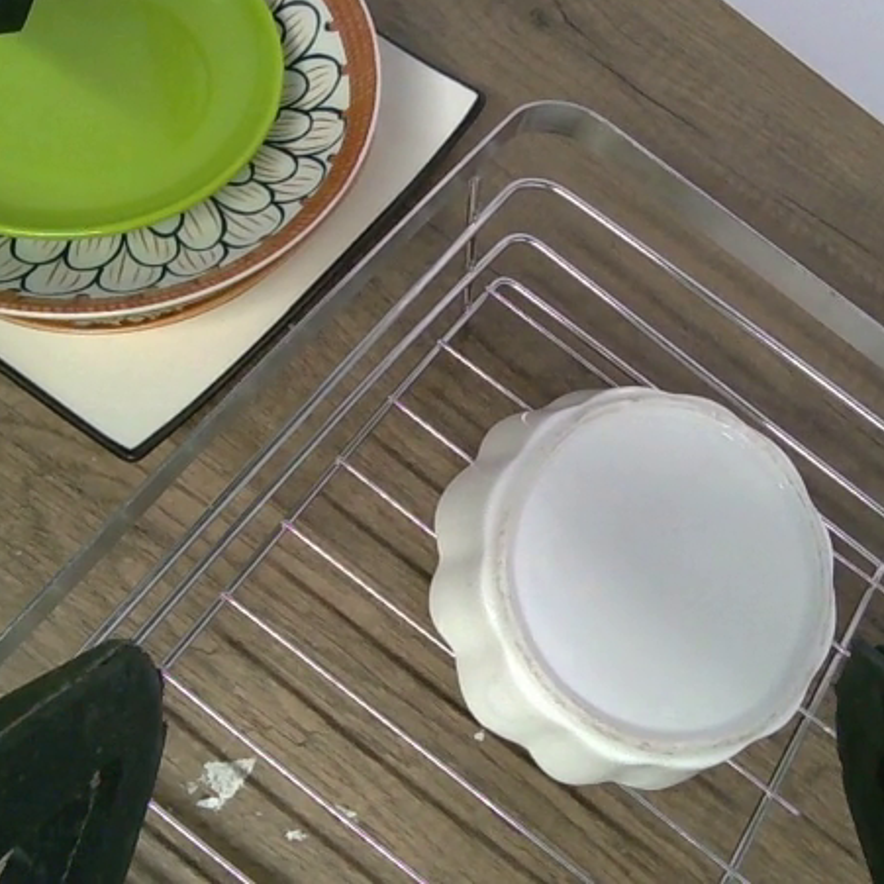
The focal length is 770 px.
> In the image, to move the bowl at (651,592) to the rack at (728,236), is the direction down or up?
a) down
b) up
b)
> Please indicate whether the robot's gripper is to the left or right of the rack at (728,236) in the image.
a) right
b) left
b)
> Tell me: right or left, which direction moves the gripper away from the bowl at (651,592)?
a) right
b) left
b)
